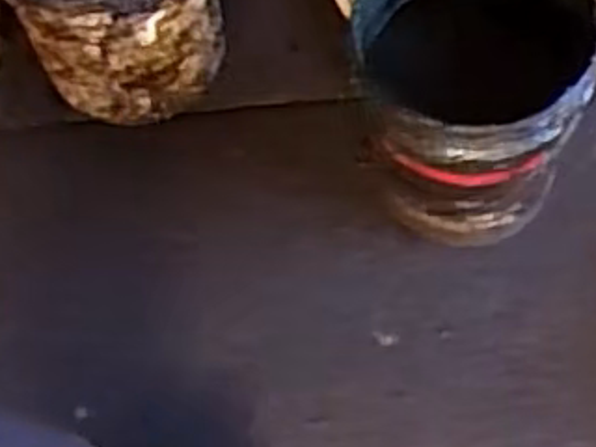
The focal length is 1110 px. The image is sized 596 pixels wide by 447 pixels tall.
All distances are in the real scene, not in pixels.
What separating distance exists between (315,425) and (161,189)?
0.48 meters

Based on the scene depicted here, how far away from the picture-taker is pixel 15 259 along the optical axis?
1774 mm

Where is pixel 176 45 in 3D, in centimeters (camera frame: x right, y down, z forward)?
(-18.3, -26.7, 167.1)

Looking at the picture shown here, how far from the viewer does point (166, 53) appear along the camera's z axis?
5.451 ft

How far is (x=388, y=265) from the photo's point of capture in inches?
66.21

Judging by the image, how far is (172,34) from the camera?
64.55 inches

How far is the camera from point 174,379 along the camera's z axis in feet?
5.40

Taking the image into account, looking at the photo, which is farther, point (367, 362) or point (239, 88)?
point (239, 88)

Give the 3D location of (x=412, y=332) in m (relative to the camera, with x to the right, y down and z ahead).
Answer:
(0.167, 0.158, 1.624)

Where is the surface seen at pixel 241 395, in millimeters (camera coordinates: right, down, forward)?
(-81, 246, 1619)

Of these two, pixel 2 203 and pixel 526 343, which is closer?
pixel 526 343

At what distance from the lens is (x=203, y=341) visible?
5.488 feet

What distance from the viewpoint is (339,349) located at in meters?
1.63

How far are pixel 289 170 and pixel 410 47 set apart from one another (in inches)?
10.99

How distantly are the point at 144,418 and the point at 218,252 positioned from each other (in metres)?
0.28

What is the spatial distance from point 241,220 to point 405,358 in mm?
348

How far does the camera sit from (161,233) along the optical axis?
1.77 meters

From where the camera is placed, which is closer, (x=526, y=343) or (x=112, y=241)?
(x=526, y=343)

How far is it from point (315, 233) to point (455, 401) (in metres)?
0.34

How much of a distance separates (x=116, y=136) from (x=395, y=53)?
492 mm

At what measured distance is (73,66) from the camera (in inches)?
65.81
